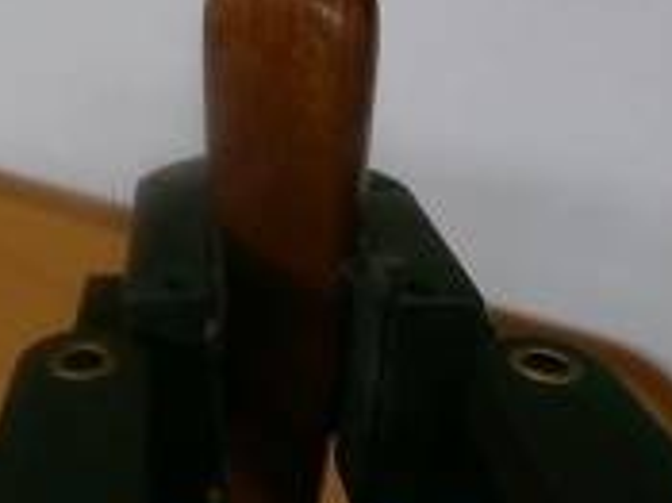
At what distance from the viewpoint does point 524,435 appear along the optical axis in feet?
0.22

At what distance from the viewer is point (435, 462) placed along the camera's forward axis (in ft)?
0.27

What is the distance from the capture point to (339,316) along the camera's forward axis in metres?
0.09

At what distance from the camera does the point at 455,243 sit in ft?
0.95

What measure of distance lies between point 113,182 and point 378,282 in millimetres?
248

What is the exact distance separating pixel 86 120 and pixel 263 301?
0.26 meters

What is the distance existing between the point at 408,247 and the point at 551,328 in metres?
0.20

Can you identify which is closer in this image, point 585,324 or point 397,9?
point 585,324

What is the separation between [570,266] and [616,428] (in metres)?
0.22

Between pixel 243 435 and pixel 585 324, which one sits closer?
pixel 243 435

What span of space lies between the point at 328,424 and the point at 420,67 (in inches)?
9.56

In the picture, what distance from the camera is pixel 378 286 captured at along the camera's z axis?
0.08 metres

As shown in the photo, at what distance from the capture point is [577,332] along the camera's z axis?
0.27 metres

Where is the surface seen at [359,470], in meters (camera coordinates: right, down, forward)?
(0.002, 0.022, 0.086)

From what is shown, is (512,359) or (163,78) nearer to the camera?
(512,359)

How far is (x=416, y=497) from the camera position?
85 millimetres

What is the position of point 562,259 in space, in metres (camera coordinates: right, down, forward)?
(0.070, 0.002, 0.284)

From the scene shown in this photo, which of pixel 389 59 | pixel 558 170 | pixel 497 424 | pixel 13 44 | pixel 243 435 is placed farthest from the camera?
pixel 13 44

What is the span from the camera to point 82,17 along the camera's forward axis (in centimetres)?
34.7

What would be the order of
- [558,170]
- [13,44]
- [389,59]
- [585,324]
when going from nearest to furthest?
[585,324] → [558,170] → [389,59] → [13,44]

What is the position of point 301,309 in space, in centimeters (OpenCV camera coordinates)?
(-0.4, 0.6, 8.9)

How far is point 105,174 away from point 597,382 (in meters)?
0.27

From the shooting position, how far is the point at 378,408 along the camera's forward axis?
8.2cm
